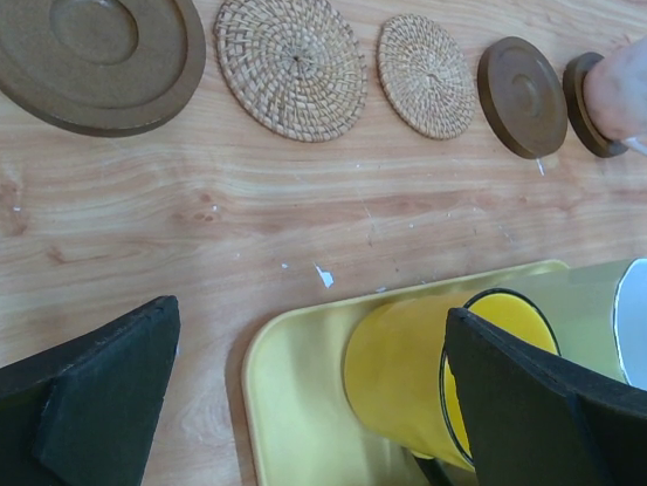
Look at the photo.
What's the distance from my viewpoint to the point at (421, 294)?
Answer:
30.9 cm
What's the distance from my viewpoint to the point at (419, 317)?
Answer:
23.0 cm
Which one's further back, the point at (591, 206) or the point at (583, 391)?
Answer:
the point at (591, 206)
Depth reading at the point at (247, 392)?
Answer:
22.9 cm
